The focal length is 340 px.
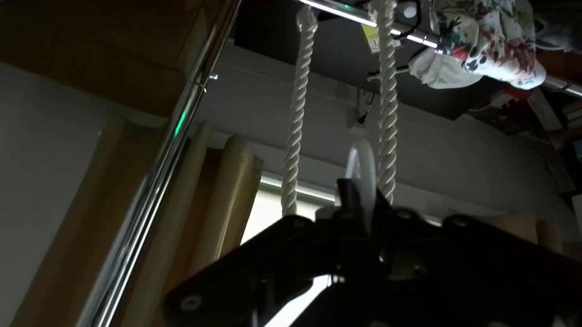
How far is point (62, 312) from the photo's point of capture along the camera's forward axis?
0.943m

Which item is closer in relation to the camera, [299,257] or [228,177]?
[299,257]

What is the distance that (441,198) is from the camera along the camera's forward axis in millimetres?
1535

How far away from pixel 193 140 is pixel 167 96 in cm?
16.5

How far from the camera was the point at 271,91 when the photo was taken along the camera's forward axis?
5.232 feet

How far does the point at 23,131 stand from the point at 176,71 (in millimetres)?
708

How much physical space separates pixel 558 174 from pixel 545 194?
5.29 inches

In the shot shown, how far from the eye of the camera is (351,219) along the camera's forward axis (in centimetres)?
12.4

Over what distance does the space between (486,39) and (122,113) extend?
1.172 metres

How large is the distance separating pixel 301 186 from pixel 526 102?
4.157ft

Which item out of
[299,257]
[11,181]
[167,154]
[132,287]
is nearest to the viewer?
[299,257]

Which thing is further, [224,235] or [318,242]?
[224,235]

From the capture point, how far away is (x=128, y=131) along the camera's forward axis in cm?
124.2

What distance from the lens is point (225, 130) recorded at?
1.423 meters

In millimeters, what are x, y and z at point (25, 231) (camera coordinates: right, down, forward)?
(-876, 226, 1117)

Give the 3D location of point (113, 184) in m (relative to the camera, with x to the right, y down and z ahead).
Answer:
(-0.599, 0.070, 1.138)

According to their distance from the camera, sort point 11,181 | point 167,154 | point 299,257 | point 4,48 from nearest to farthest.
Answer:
point 299,257
point 167,154
point 4,48
point 11,181

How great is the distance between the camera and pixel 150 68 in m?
1.023

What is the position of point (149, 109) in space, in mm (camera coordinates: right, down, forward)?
(-478, -181, 1136)

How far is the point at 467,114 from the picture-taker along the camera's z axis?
1.852 m

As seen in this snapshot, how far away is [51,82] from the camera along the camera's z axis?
4.525 feet

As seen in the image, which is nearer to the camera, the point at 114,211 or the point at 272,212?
the point at 114,211

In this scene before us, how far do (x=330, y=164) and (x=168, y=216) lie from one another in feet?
2.402
